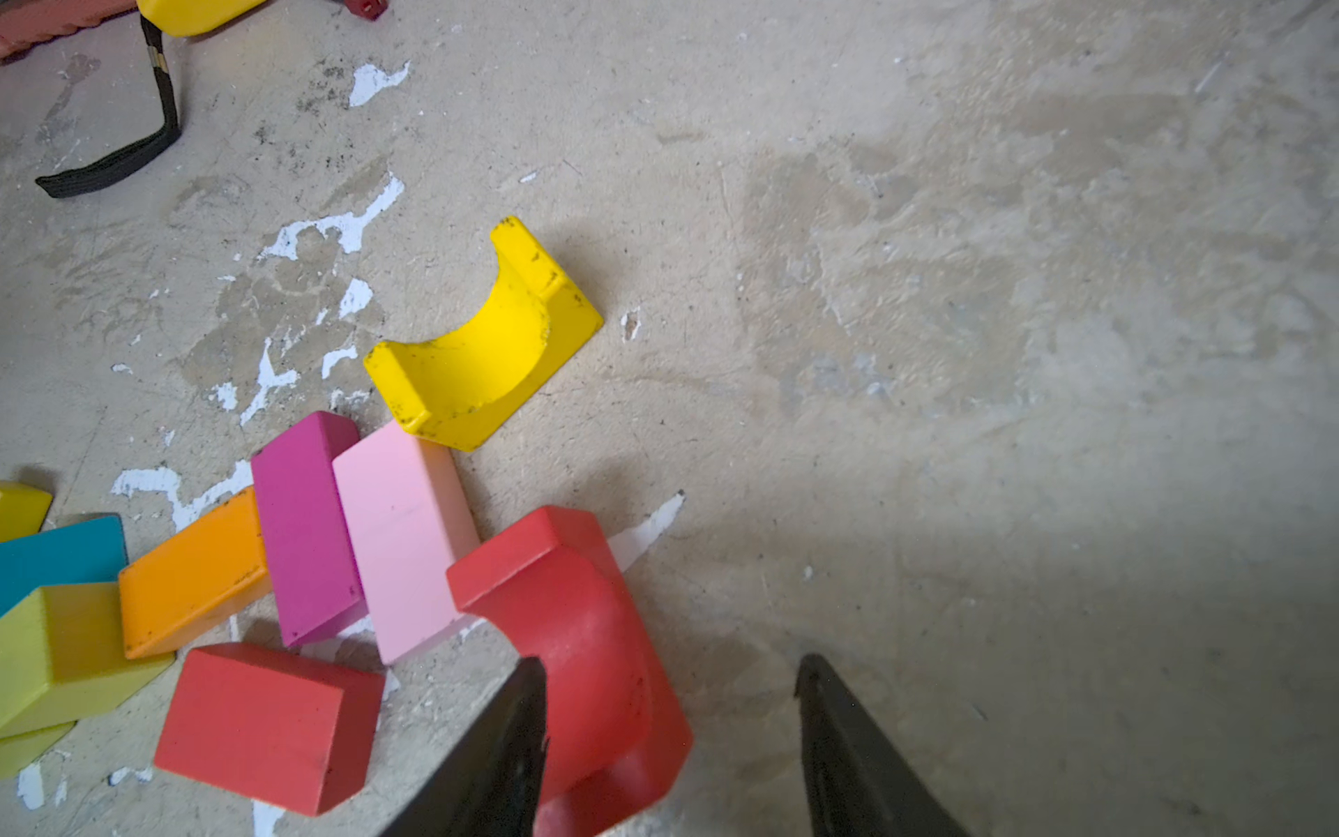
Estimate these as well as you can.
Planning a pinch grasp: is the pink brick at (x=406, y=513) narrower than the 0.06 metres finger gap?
Yes.

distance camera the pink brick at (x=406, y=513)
13.5 centimetres.

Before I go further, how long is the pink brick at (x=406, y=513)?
6.1 centimetres.

